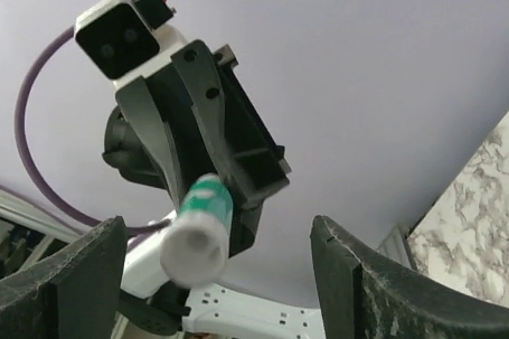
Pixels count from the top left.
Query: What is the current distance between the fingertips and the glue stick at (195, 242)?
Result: About 2.5 centimeters
